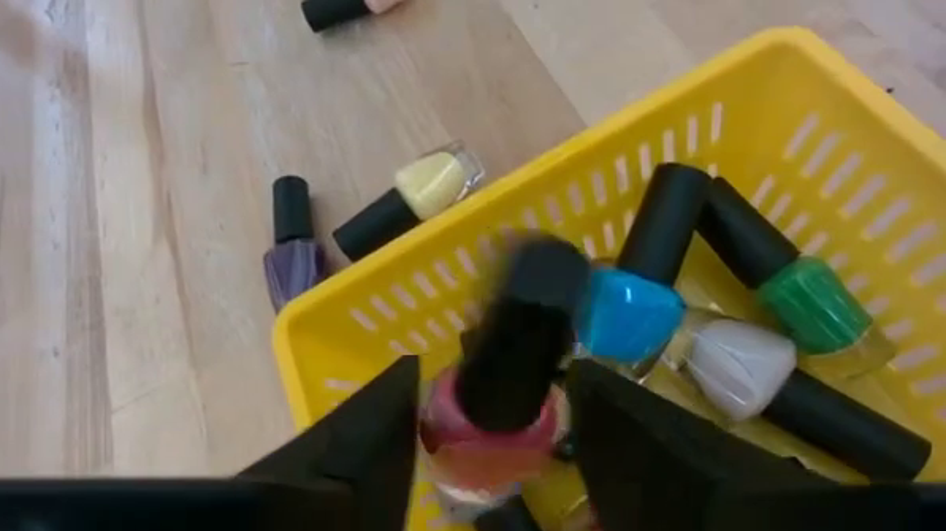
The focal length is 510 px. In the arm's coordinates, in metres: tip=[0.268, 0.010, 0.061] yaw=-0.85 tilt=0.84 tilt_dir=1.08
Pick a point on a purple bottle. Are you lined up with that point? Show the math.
Purple bottle: at (295, 251)
Where the gripper would land if lowered vertically: (491, 374)
Gap right in the image ≈ -0.088 m
Gap up in the image ≈ 0.067 m
Image right, in the arm's axes = (cos(yaw), sin(yaw)) = (cos(-0.85), sin(-0.85)) = (0.660, -0.751)
Image up, in the arm's axes = (-sin(yaw), cos(yaw)) = (0.751, 0.660)
Move = gap right × image right + gap up × image up = -0.088 × (0.660, -0.751) + 0.067 × (0.751, 0.660) = (-0.008, 0.110) m
Goal = tip + move = (0.268, 0.010) + (-0.008, 0.110) = (0.260, 0.120) m
Distance to move = √((-0.008)² + 0.110²) = 0.110 m
Lined up (within 0.02 m)? 0.110 ≥ 0.02, so no
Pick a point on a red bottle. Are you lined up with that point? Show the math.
Red bottle: at (485, 441)
Where the gripper would land if lowered vertically: (491, 374)
Gap right in the image ≈ 0.002 m
Gap up in the image ≈ -0.015 m
Image right, in the arm's axes = (cos(yaw), sin(yaw)) = (cos(-0.85), sin(-0.85)) = (0.660, -0.751)
Image up, in the arm's axes = (-sin(yaw), cos(yaw)) = (0.751, 0.660)
Move = gap right × image right + gap up × image up = 0.002 × (0.660, -0.751) + (-0.015) × (0.751, 0.660) = (-0.010, -0.011) m
Goal = tip + move = (0.268, 0.010) + (-0.010, -0.011) = (0.258, -0.001) m
Distance to move = √((-0.010)² + (-0.011)²) = 0.015 m
Lined up (within 0.02 m)? 0.015 < 0.02, so yes
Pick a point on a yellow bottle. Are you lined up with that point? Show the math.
Yellow bottle: at (414, 194)
Where the gripper would land if lowered vertically: (491, 374)
Gap right in the image ≈ -0.039 m
Gap up in the image ≈ 0.082 m
Image right, in the arm's axes = (cos(yaw), sin(yaw)) = (cos(-0.85), sin(-0.85)) = (0.660, -0.751)
Image up, in the arm's axes = (-sin(yaw), cos(yaw)) = (0.751, 0.660)
Move = gap right × image right + gap up × image up = -0.039 × (0.660, -0.751) + 0.082 × (0.751, 0.660) = (0.036, 0.083) m
Goal = tip + move = (0.268, 0.010) + (0.036, 0.083) = (0.304, 0.093) m
Distance to move = √(0.036² + 0.083²) = 0.090 m
Lined up (within 0.02 m)? 0.090 ≥ 0.02, so no
